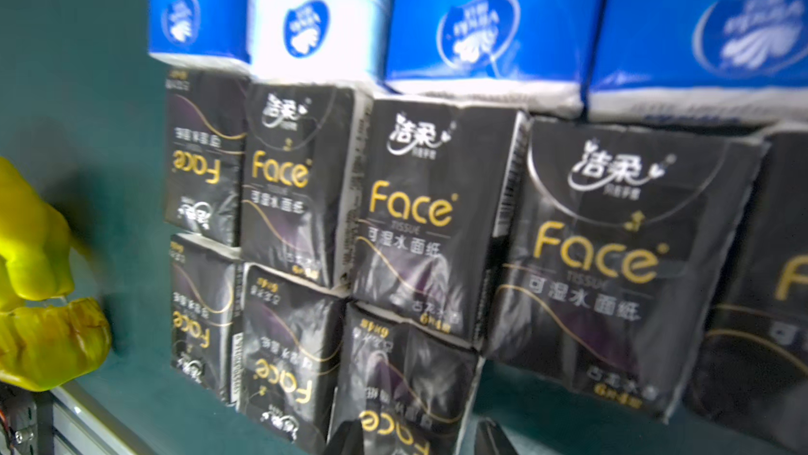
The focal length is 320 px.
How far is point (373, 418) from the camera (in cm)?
10.9
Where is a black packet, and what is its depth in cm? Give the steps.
Position in the image: (404, 378)
Edge pixels: (335, 402), (463, 435)
Apparent size = sqrt((463 - 335)^2 + (435 - 402)^2) = 132 px
Physical size ≈ 4.5 cm
Depth = focal length * physical size / apparent size = 320 * 4.5 / 132 = 10.9 cm
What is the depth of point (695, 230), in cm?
7.0
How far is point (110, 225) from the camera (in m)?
0.201
